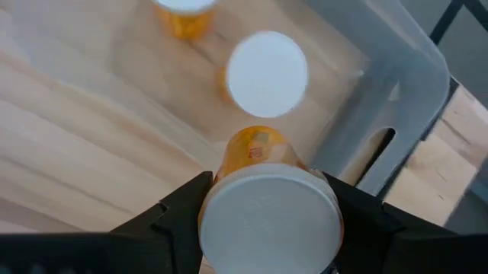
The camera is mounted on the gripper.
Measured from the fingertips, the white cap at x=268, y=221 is 3.8 centimeters away.
